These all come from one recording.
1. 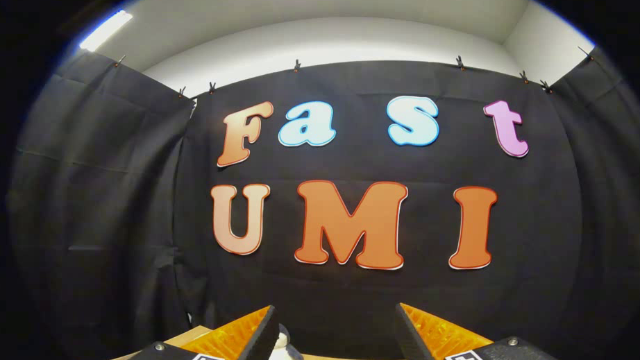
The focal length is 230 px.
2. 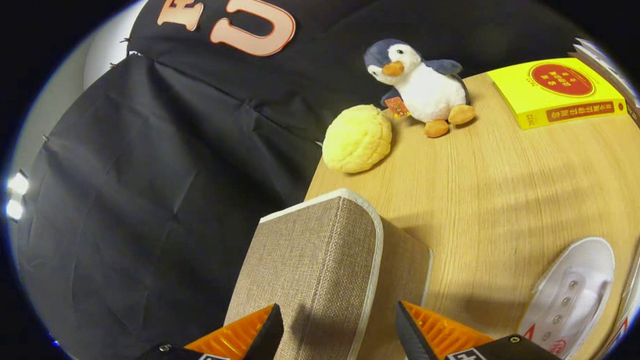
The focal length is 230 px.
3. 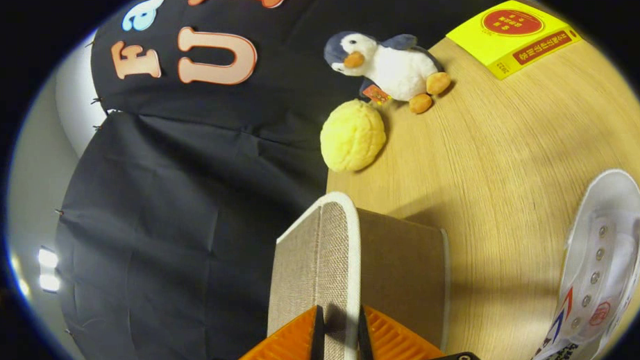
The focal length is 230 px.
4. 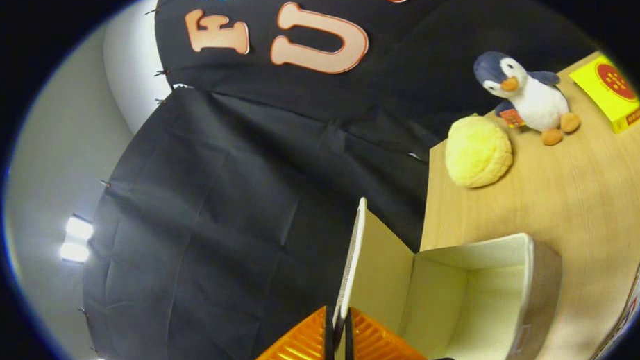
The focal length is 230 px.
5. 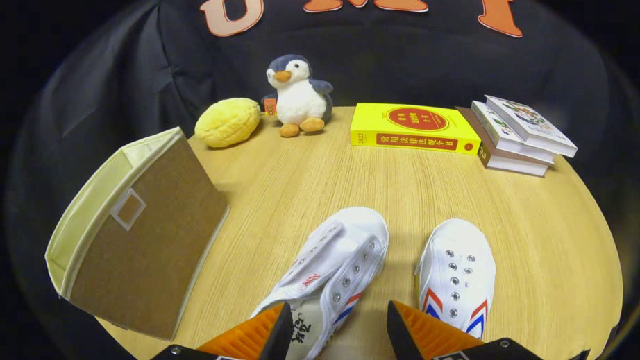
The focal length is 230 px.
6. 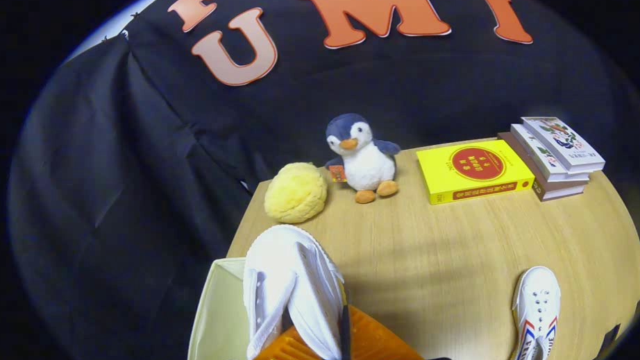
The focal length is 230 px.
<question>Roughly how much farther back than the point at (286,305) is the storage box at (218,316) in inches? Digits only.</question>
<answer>7.3</answer>
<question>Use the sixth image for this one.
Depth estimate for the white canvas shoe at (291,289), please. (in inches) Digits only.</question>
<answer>4.3</answer>
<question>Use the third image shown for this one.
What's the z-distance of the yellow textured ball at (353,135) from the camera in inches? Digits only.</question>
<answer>17.1</answer>
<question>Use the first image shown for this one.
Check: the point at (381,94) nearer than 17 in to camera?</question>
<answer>No</answer>
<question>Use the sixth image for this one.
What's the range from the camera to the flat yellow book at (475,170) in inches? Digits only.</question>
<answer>17.1</answer>
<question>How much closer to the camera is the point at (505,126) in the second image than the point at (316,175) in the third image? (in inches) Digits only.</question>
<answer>32.1</answer>
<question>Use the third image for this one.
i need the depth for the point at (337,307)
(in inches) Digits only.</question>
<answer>5.1</answer>
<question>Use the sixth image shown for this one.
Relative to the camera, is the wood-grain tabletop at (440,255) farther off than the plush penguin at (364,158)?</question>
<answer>No</answer>
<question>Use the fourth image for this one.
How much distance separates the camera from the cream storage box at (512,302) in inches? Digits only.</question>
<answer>8.3</answer>
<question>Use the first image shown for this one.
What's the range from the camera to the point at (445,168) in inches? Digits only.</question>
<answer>25.9</answer>
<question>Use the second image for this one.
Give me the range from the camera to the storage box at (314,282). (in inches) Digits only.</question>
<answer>5.9</answer>
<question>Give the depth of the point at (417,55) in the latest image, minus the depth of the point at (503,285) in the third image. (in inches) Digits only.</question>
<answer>13.9</answer>
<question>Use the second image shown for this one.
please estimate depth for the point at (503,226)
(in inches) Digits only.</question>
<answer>8.0</answer>
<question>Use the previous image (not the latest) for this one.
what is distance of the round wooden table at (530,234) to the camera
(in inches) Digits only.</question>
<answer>8.4</answer>
